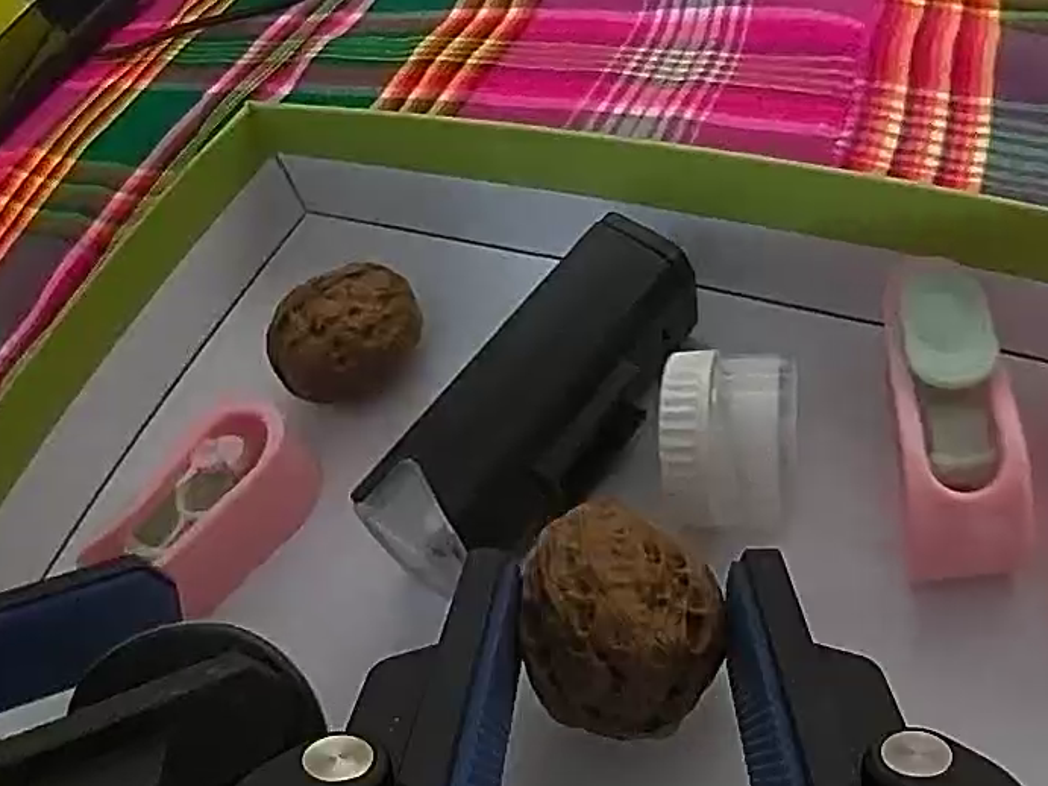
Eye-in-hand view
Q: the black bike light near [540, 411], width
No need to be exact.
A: 1 inch
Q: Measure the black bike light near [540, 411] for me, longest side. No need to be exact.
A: 3 inches
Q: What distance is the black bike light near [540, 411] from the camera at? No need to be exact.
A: 5 inches
